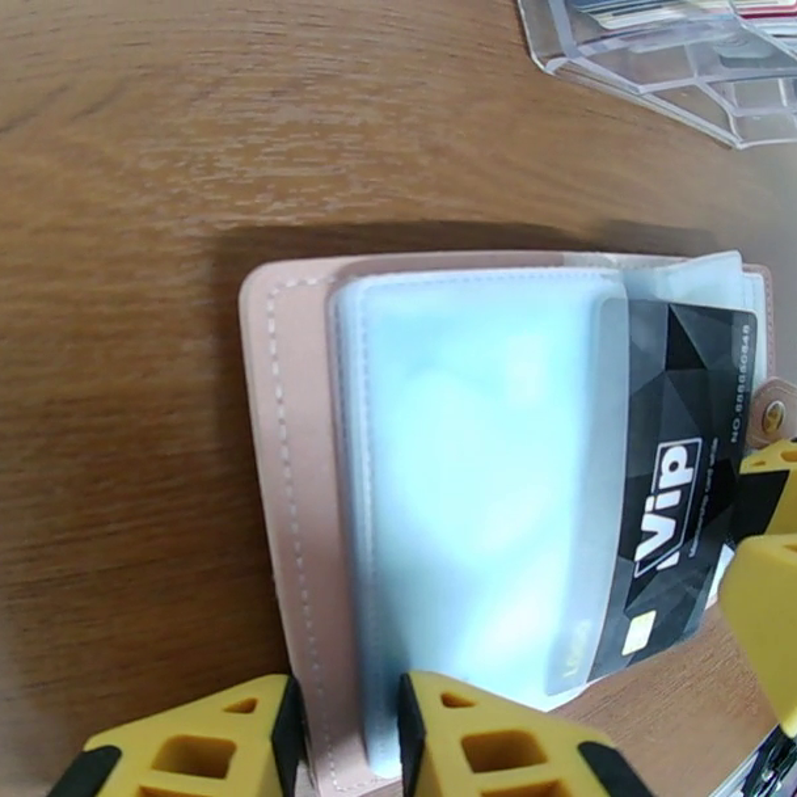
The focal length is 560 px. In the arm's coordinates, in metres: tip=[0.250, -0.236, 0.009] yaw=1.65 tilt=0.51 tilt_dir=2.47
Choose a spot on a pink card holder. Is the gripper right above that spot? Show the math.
Pink card holder: at (289, 459)
Going straight down, the gripper lands at: (371, 684)
Offset right in the image ≈ -0.014 m
Offset up in the image ≈ 0.043 m
Image right, in the arm's axes = (cos(yaw), sin(yaw)) = (cos(1.65), sin(1.65)) = (-0.079, 0.997)
Image up, in the arm's axes = (-sin(yaw), cos(yaw)) = (-0.997, -0.079)
Move = offset right * image right + offset up * image up = -0.014 * (-0.079, 0.997) + 0.043 * (-0.997, -0.079) = (-0.042, -0.017) m
Goal = tip + move = (0.250, -0.236) + (-0.042, -0.017) = (0.208, -0.253) m
Distance to move = sqrt((-0.042)^2 + (-0.017)^2) = 0.045 m
Lined up (within 0.02 m)? 0.045 >= 0.02, so no
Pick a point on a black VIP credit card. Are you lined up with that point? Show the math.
Black VIP credit card: at (677, 459)
Going straight down, the gripper lands at: (371, 684)
Offset right in the image ≈ 0.059 m
Offset up in the image ≈ 0.039 m
Image right, in the arm's axes = (cos(yaw), sin(yaw)) = (cos(1.65), sin(1.65)) = (-0.079, 0.997)
Image up, in the arm's axes = (-sin(yaw), cos(yaw)) = (-0.997, -0.079)
Move = offset right * image right + offset up * image up = 0.059 * (-0.079, 0.997) + 0.039 * (-0.997, -0.079) = (-0.044, 0.056) m
Goal = tip + move = (0.250, -0.236) + (-0.044, 0.056) = (0.206, -0.180) m
Distance to move = sqrt((-0.044)^2 + 0.056^2) = 0.071 m
Lined up (within 0.02 m)? 0.071 >= 0.02, so no
